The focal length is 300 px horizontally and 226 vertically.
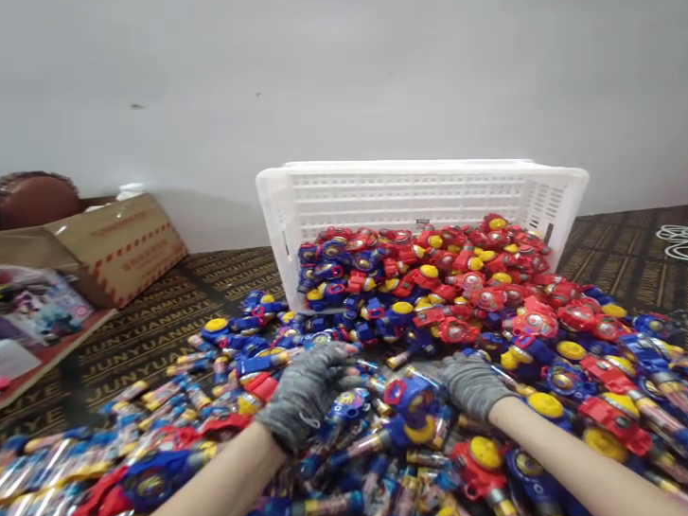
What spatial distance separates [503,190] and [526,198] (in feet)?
0.199

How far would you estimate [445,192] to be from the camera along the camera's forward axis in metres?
0.692

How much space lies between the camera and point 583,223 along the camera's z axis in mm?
1116

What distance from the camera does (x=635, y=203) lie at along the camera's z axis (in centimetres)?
115.7

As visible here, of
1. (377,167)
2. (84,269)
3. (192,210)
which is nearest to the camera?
(377,167)

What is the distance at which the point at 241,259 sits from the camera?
3.788 feet

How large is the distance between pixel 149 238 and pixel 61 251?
0.776 feet

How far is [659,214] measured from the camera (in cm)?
110.4

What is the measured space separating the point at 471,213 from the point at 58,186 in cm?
112.9

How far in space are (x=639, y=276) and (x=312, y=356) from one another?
3.045ft

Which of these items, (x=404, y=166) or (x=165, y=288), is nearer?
(x=404, y=166)

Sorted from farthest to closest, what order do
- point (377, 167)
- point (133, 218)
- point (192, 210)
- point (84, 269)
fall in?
point (192, 210), point (133, 218), point (84, 269), point (377, 167)

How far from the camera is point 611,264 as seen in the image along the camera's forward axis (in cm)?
79.1

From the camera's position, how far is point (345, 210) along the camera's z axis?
0.726 m

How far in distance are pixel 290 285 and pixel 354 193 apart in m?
0.315

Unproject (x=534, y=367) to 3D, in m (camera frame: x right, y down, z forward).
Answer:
(0.310, 0.236, 0.462)

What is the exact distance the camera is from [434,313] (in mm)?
553

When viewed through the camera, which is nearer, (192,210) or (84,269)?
(84,269)

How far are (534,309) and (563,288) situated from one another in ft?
0.429

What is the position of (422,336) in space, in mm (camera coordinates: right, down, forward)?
(159, 204, 590)

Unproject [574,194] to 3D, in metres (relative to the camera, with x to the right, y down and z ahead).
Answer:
(0.447, -0.162, 0.507)

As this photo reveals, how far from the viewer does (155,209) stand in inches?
43.00

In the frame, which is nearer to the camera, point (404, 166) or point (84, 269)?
point (404, 166)
